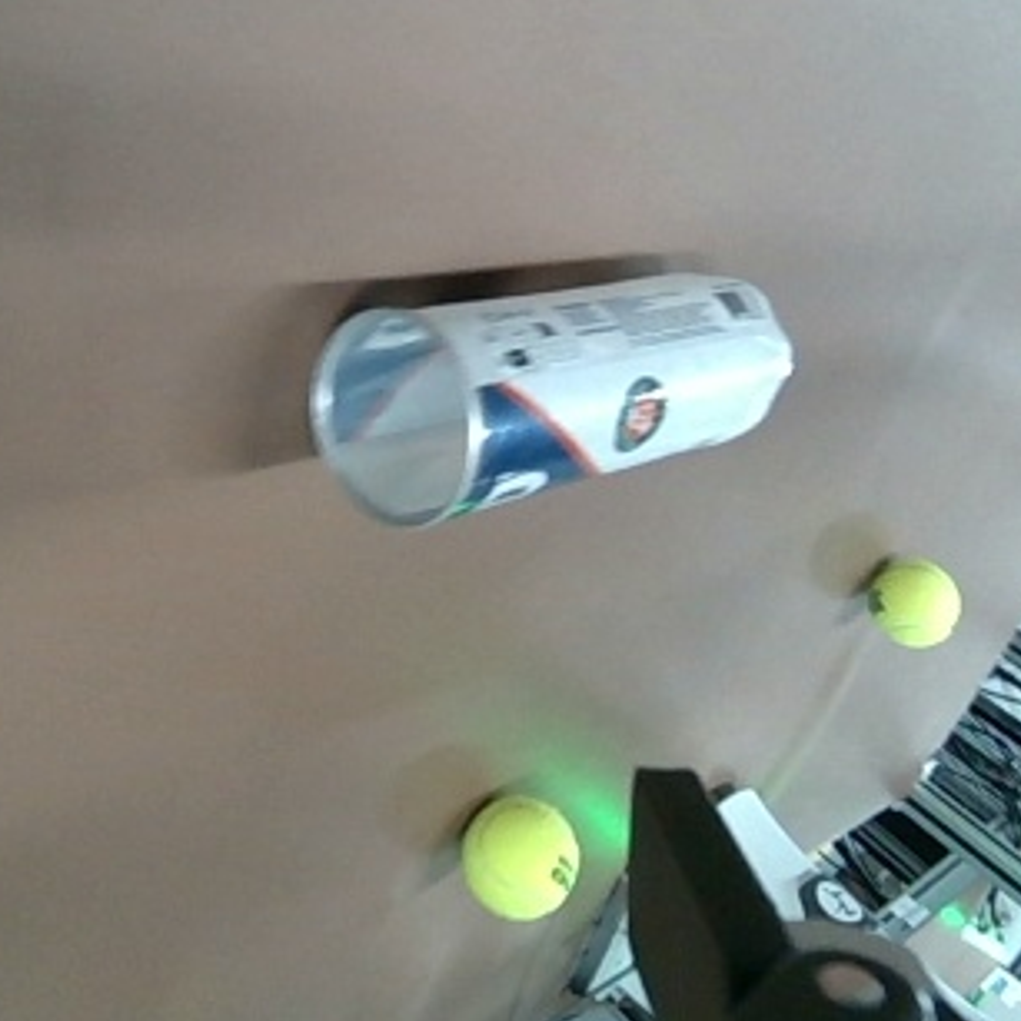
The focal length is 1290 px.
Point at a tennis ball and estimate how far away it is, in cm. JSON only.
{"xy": [517, 843], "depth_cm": 71.9}
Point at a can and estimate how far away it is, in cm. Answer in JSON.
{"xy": [450, 410], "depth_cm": 41.7}
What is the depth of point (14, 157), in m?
0.331
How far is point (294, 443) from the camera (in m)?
0.466
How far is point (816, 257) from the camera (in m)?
0.666
